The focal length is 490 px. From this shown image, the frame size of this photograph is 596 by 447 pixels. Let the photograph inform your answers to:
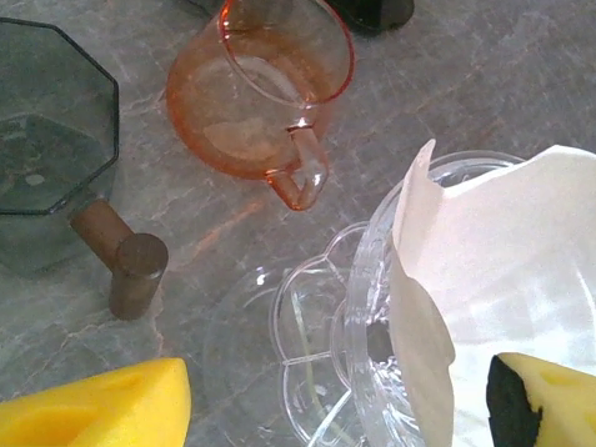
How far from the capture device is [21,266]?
0.259 meters

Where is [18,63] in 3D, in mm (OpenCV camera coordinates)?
(-106, -61, 190)

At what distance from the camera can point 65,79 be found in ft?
0.641

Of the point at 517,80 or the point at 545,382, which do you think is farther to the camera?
the point at 517,80

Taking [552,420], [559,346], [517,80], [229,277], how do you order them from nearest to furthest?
[552,420]
[559,346]
[229,277]
[517,80]

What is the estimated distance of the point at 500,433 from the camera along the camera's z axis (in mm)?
87

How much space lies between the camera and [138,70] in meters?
0.308

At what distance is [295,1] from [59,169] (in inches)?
6.33

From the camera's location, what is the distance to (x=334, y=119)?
0.354 m

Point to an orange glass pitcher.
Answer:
(256, 98)

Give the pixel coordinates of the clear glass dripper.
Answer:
[375, 322]

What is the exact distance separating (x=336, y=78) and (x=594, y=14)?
435mm

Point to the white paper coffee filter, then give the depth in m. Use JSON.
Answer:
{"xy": [550, 285], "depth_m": 0.144}

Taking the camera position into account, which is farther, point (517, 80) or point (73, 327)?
point (517, 80)

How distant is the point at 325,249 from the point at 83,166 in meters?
0.153

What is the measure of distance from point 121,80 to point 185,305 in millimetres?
142

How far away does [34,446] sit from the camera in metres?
0.072

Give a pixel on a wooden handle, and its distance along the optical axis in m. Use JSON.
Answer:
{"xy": [138, 275], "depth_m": 0.189}

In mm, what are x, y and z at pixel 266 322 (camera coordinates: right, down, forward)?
(-18, 59, 299)

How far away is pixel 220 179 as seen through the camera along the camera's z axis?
31.1 centimetres

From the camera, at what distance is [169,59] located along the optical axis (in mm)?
317
